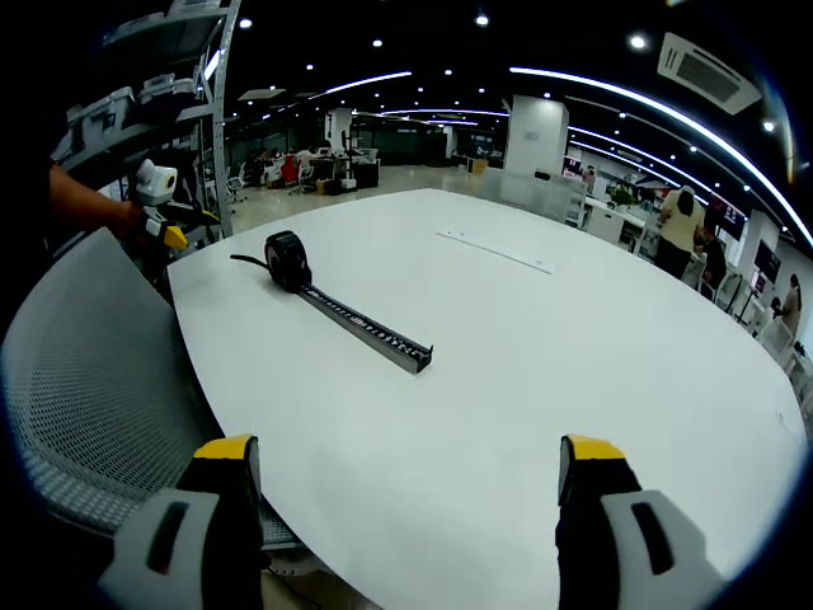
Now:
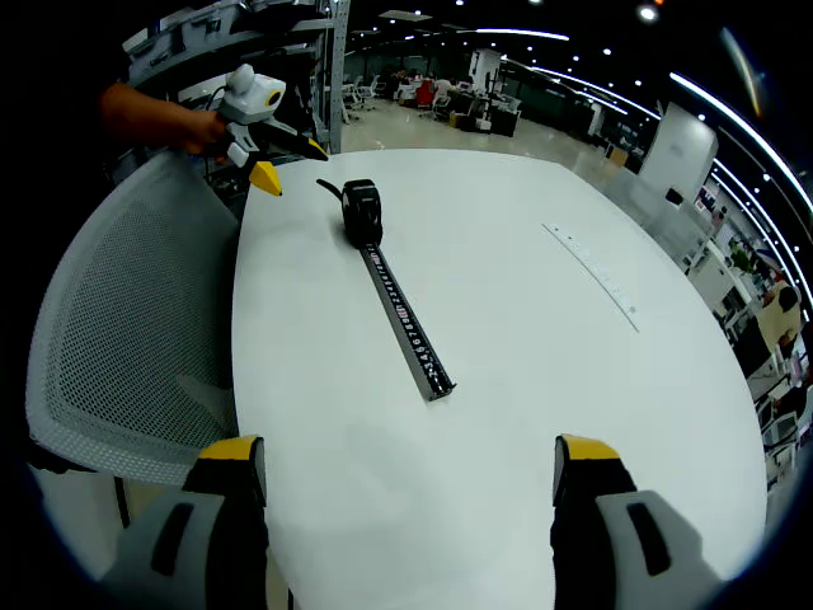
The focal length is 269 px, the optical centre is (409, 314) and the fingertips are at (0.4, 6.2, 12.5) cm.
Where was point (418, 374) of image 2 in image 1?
[395, 356]
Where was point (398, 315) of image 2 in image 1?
[355, 324]
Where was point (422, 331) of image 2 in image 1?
[382, 326]
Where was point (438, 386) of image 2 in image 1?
[419, 356]
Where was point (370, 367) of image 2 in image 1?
[350, 369]
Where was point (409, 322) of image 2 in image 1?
[367, 324]
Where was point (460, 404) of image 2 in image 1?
[441, 366]
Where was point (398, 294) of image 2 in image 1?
[346, 310]
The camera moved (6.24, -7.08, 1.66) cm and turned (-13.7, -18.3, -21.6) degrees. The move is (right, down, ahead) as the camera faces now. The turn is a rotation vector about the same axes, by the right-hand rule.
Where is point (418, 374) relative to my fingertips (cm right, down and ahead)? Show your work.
In image 1: (395, 356)
Lens distortion: small
Corrected for the turn = (395, 356) rotated by (13.7, 18.3, 21.6) degrees = (478, 301)
Shift in y = 301 − 374 = -73 px
Pixels from centre = 301 − 314 = -13 px
Depth = (focal length × move down − pixels from centre × move ahead) ÷ shift = (269 × (-7.08) − (-13) × 1.66) ÷ (-73) = (-1904.52 − (-21.58)) ÷ (-73) = -1882.94 ÷ (-73) = 25.8 cm
Right of the camera = (x − centre x) × depth ÷ focal length = (418 − 409) × 25.8 ÷ 269 = 0.9 cm
Down from the camera = (y − centre y) × depth ÷ focal length = (374 − 314) × 25.8 ÷ 269 = 5.8 cm
Offset = (right, down, depth) − fingertips = (0.9, 5.8, 25.8) − (0.4, 6.2, 12.5) = (0.5, -0.4, 13.3) cm
Is that point where the fingertips would close? no
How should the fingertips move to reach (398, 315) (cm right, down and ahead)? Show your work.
In image 1: (355, 324)
Lens distortion: small
Corrected for the turn = (355, 324) rotated by (13.7, 18.3, 21.6) degrees = (452, 255)
Shift in y = 255 − 315 = -60 px
Pixels from centre = 255 − 314 = -59 px
Depth = (focal length × move down − pixels from centre × move ahead) ÷ shift = (269 × (-7.08) − (-59) × 1.66) ÷ (-60) = (-1904.52 − (-97.94)) ÷ (-60) = -1806.58 ÷ (-60) = 30.1 cm
Right of the camera = (x − centre x) × depth ÷ focal length = (398 − 409) × 30.1 ÷ 269 = -1.2 cm
Down from the camera = (y − centre y) × depth ÷ focal length = (315 − 314) × 30.1 ÷ 269 = 0.1 cm
Offset = (right, down, depth) − fingertips = (-1.2, 0.1, 30.1) − (0.4, 6.2, 12.5) = (-1.6, -6.1, 17.6) cm
Is that point where the fingertips would close? no
